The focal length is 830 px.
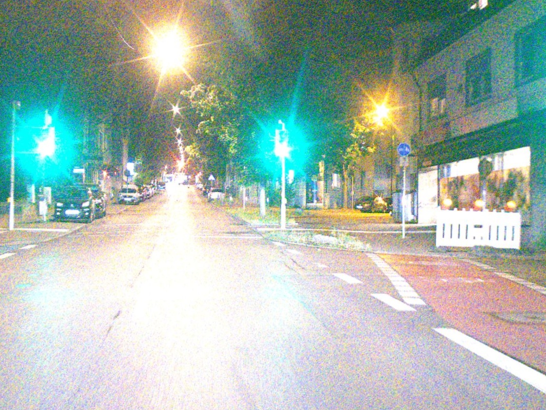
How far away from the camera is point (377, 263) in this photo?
17830 millimetres

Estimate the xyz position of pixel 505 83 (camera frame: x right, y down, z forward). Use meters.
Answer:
(7.66, -3.83, 27.76)

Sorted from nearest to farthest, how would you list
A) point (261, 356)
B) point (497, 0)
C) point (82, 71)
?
point (261, 356) < point (497, 0) < point (82, 71)

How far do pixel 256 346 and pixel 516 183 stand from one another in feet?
63.2

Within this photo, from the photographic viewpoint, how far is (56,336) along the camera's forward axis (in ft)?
28.4

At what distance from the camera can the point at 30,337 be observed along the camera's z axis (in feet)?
28.0

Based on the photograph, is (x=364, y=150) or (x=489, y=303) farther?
(x=364, y=150)

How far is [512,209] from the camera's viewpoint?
26.1 metres

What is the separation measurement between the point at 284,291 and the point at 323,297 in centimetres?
81

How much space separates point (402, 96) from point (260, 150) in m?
12.4

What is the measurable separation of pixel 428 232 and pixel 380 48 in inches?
1716

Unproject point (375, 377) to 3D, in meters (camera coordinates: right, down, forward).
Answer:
(0.84, 1.35, 6.92)

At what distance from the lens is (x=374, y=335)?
9001 millimetres

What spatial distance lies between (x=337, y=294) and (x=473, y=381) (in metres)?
5.46

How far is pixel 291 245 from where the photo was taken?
23220 mm

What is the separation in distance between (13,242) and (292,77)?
1680 cm

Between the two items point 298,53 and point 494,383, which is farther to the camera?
point 298,53

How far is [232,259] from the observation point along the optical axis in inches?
709

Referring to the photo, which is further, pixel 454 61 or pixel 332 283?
pixel 454 61

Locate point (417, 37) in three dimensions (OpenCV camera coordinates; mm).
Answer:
(7942, -8812, 46015)

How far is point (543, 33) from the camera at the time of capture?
25.0m

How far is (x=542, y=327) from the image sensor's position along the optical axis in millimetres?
9574

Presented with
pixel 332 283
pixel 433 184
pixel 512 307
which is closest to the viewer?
pixel 512 307
